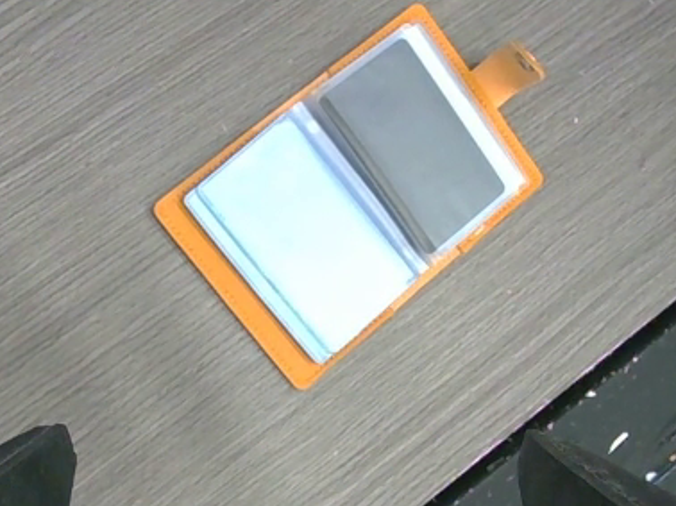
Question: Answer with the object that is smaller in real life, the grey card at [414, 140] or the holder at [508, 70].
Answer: the grey card

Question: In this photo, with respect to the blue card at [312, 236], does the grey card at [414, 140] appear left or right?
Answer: right

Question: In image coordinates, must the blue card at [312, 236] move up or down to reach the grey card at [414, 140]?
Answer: up

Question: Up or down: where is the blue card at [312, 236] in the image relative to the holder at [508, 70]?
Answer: down

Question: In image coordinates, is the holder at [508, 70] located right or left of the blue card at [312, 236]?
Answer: right

